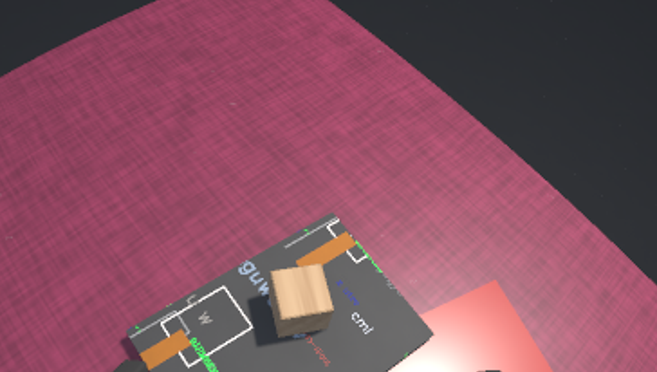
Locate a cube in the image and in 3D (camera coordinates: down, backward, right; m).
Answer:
[300,300], at (0.090, -0.437, -0.022)

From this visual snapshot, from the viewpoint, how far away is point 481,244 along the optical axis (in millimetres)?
564

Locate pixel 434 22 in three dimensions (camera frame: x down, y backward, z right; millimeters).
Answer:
(-664, -2191, 418)

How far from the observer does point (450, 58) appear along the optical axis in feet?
6.798

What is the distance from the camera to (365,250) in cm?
54.1

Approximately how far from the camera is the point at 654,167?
6.331 ft

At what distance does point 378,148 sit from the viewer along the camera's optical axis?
61.7 cm

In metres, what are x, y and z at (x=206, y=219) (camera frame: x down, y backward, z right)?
(0.031, -0.536, -0.118)

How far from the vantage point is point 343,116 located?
638 mm

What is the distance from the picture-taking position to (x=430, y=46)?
2097mm

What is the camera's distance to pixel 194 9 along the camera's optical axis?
0.714 m
